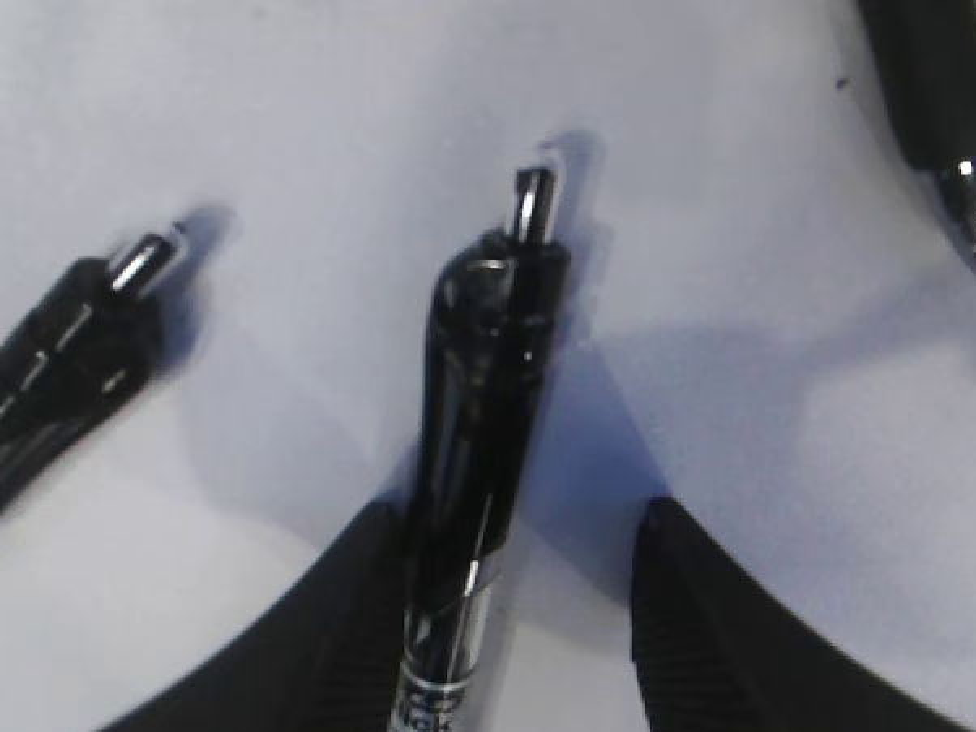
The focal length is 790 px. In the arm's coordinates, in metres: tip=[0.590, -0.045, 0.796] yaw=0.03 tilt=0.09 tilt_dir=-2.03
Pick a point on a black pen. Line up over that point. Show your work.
Black pen: at (85, 349)
Where the gripper would land: (514, 526)
Offset right in the image ≈ -0.052 m
Offset up in the image ≈ 0.034 m
Image right, in the arm's axes = (cos(yaw), sin(yaw)) = (cos(0.03), sin(0.03)) = (1.000, 0.030)
Image up, in the arm's axes = (-sin(yaw), cos(yaw)) = (-0.030, 1.000)
Move = offset right × image right + offset up × image up = -0.052 × (1.000, 0.030) + 0.034 × (-0.030, 1.000) = (-0.053, 0.032) m
Goal = tip + move = (0.590, -0.045) + (-0.053, 0.032) = (0.537, -0.013) m
Distance to move = √((-0.053)² + 0.032²) = 0.062 m
Lined up before the move (within 0.02 m)? 0.062 ≥ 0.02, so no
